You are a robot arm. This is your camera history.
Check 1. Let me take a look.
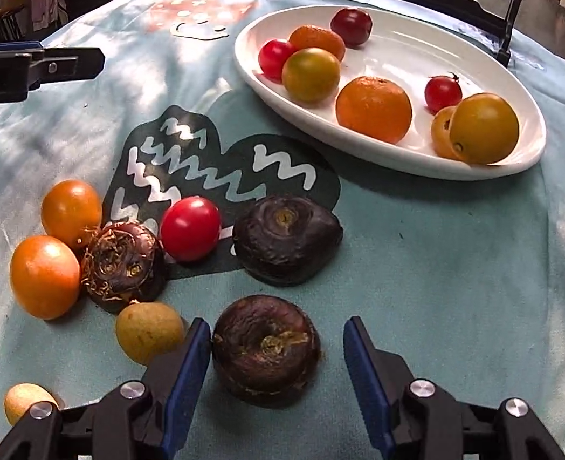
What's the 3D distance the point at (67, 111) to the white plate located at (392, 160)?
266mm.

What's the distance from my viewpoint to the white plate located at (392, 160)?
158mm.

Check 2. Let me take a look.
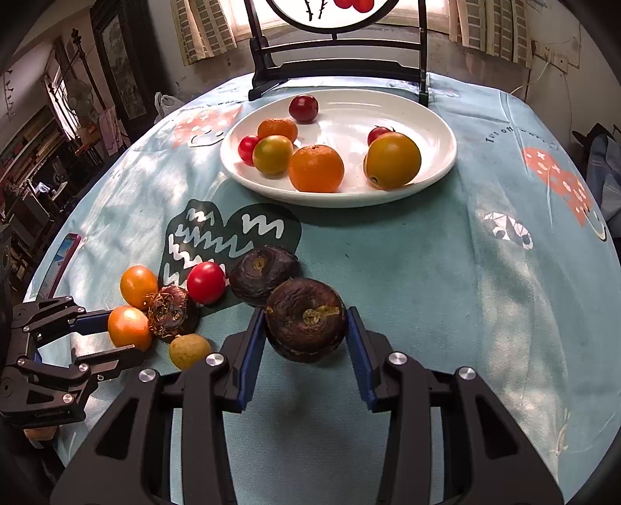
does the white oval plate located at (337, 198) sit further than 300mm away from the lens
No.

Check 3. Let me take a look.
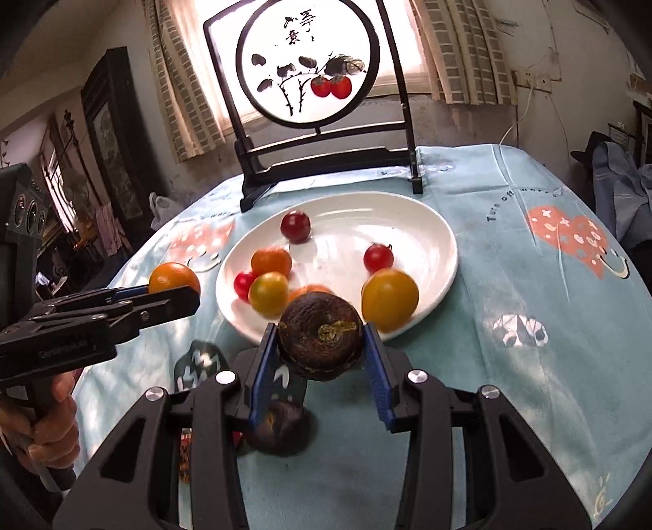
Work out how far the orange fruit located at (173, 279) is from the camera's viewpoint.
142mm.

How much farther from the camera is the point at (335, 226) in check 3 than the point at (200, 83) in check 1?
95mm.

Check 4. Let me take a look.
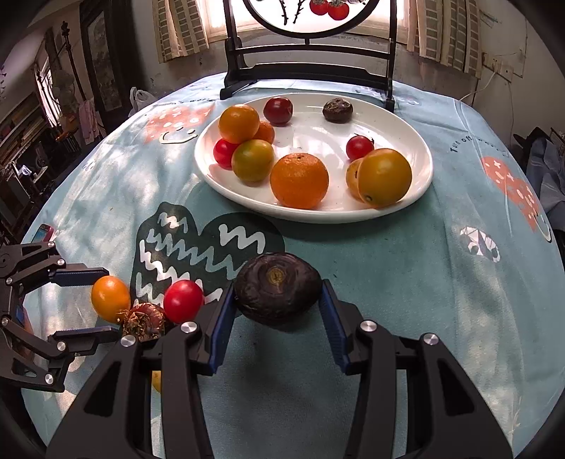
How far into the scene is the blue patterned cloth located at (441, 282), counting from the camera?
127mm.

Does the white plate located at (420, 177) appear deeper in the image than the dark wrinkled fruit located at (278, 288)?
Yes.

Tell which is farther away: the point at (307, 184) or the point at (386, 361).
The point at (307, 184).

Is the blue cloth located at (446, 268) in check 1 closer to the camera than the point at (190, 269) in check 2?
Yes.

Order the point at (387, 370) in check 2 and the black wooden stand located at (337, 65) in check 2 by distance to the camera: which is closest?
The point at (387, 370) in check 2.

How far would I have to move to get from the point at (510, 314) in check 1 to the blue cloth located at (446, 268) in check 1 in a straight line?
44mm.

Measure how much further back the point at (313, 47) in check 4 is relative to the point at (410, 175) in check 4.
193mm.

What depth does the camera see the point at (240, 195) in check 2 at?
221mm.

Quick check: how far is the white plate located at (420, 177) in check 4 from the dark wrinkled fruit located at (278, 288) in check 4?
162mm.

